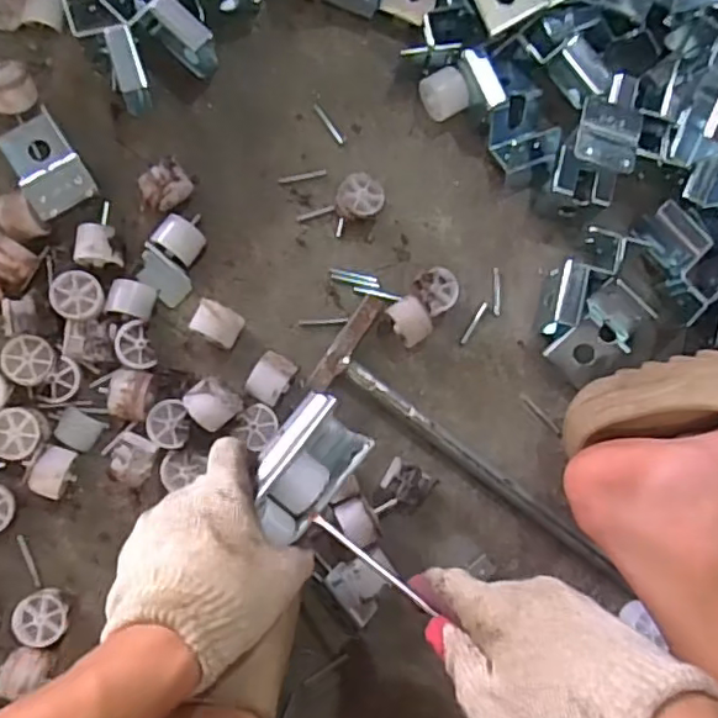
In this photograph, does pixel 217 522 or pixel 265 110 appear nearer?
pixel 217 522

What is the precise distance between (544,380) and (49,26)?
1.536ft

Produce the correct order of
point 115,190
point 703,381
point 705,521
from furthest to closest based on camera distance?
point 115,190 > point 703,381 > point 705,521

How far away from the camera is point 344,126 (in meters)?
0.57

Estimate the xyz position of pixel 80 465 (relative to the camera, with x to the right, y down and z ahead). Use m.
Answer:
(-0.202, 0.077, 0.520)

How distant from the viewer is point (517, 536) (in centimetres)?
55.4

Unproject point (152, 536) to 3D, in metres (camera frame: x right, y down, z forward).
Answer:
(-0.116, 0.099, 0.401)

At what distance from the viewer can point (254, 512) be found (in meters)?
0.42

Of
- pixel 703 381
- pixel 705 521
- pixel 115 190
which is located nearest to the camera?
pixel 705 521

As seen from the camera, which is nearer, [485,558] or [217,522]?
[217,522]

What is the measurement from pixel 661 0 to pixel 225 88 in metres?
0.34

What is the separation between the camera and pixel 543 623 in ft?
1.04

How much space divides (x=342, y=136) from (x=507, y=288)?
18.0 centimetres

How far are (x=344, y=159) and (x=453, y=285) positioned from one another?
13.5cm

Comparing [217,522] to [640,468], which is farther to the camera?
[640,468]

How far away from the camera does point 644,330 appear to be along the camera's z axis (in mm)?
592

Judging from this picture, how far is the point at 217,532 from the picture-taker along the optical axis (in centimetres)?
39.3

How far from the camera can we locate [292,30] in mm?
575

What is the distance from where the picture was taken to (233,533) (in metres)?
0.40

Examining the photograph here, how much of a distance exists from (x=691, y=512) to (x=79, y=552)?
0.42 m

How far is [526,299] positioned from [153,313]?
29.2 cm

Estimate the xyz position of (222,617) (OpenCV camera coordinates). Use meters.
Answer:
(-0.070, 0.132, 0.365)

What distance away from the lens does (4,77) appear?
0.52m
